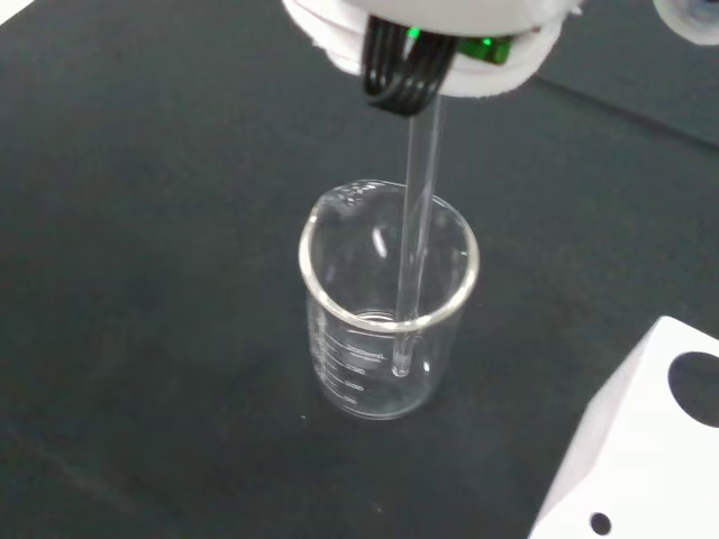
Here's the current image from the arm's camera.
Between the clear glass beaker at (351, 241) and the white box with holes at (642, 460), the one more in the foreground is the white box with holes.
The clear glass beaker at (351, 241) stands 0.098 metres high.
